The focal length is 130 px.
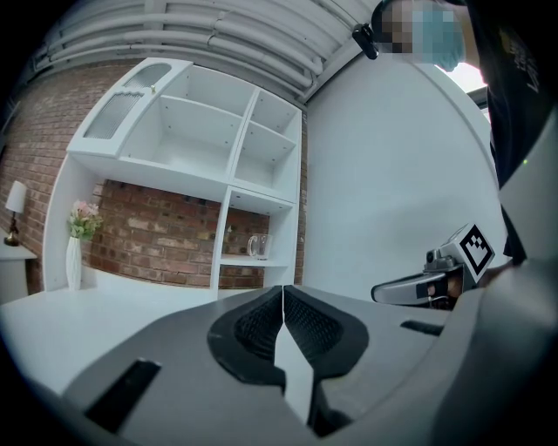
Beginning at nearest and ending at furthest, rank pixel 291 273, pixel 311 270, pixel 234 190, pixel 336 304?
pixel 336 304, pixel 234 190, pixel 291 273, pixel 311 270

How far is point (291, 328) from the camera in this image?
0.301ft

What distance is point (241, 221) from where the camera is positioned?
0.745 m

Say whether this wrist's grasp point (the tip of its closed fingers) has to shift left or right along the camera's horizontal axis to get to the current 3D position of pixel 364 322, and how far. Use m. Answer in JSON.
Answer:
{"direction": "right", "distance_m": 0.031}

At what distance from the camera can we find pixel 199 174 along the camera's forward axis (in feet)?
1.240

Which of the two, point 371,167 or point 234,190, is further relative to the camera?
point 371,167

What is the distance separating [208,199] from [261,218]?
327 mm

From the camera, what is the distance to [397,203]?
18.55 inches

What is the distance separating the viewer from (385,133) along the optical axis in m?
0.523

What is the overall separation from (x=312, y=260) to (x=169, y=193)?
94.8cm

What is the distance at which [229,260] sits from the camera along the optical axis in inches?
16.07

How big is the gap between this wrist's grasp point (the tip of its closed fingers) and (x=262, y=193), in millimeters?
418

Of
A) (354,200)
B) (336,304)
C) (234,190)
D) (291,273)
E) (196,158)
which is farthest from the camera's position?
(354,200)

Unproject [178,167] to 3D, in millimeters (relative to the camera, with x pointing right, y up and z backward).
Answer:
(-328, 175, -344)

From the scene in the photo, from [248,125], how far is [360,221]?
0.728 meters

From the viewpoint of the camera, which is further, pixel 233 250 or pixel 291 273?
pixel 233 250

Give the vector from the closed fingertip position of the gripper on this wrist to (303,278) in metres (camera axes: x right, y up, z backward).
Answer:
(0.164, -0.358, -0.794)

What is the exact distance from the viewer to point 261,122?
0.790 m

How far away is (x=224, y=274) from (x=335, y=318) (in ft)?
2.385

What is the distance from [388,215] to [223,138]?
896 mm

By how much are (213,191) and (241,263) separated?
1.016 ft

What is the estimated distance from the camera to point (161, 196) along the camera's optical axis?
0.537m

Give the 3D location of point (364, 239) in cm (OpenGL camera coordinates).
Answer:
(42.3, -9.2, -59.6)

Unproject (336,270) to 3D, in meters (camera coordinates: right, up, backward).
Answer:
(0.325, -0.280, -0.694)

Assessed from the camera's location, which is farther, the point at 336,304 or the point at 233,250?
the point at 233,250

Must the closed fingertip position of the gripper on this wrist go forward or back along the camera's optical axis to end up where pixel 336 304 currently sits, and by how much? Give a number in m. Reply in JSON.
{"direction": "back", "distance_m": 0.040}

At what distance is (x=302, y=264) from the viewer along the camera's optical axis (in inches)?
36.71
